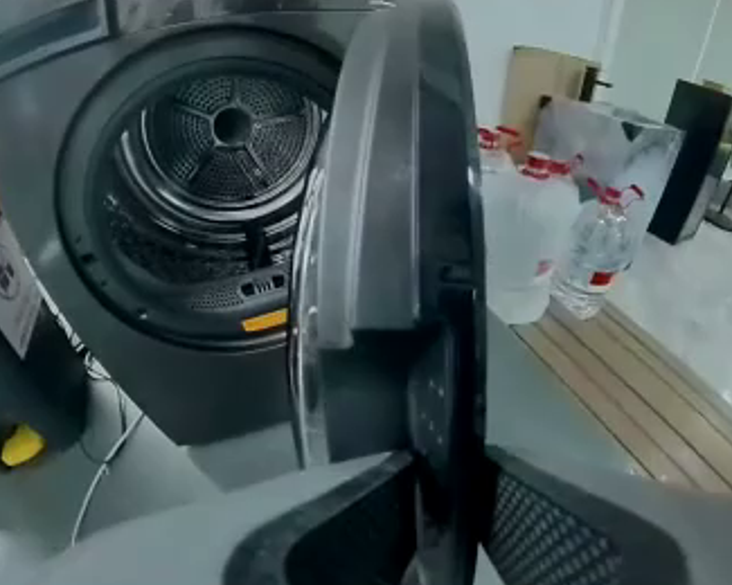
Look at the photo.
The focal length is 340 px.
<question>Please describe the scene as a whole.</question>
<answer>A dark grey front-loading laundry machine stands on the left with its round door open, revealing a perforated metal interior, and two gripper fingers are positioned on either side of the door's edge. To the right, several large clear bottles with red caps and handles stand near a strip of wooden slats, with boxes behind them. A white cable and a yellow object are visible at the lower left.</answer>
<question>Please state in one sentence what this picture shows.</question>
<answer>The picture shows a robotic gripper at the open door of a dark front-loading laundry machine, with large bottles of clear liquid standing in the background.</answer>
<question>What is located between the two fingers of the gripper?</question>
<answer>The edge of the machine's open door is between the two fingers.</answer>
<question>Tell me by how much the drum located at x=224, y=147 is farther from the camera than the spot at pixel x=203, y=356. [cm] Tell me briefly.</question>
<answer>Looks like 25cm.</answer>
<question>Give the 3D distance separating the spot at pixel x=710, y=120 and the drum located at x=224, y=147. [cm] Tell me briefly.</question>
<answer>Around 248cm.</answer>
